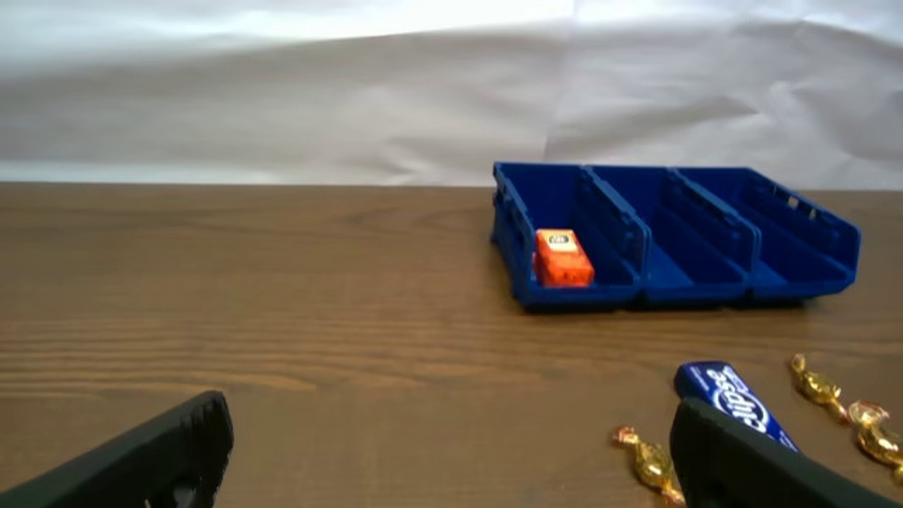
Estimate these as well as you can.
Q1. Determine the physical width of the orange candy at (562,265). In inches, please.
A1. 1.8 inches

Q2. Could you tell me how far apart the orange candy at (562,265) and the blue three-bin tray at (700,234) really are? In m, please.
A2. 0.162 metres

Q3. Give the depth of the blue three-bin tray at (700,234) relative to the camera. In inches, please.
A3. 17.5 inches

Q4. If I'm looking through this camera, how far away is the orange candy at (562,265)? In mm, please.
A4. 390 millimetres

